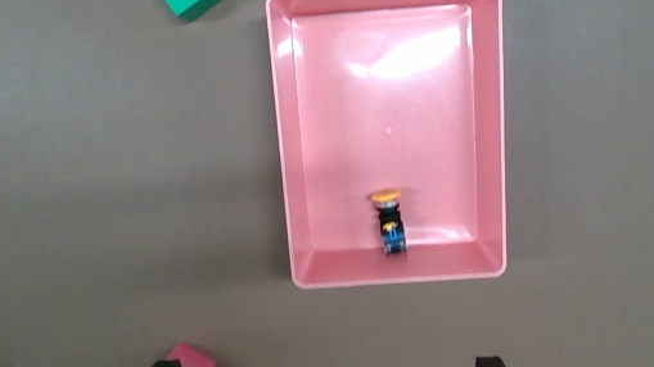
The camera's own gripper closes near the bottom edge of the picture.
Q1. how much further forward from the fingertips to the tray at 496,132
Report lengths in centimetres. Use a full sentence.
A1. The along-axis distance from the fingertips to the tray at 496,132 works out to 39.4 cm.

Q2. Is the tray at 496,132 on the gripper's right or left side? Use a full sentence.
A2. The side of the gripper that the tray at 496,132 is on is the right.

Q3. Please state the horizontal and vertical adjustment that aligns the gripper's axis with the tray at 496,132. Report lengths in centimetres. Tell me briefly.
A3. Go 16.2 cm right and 7.1 cm up.

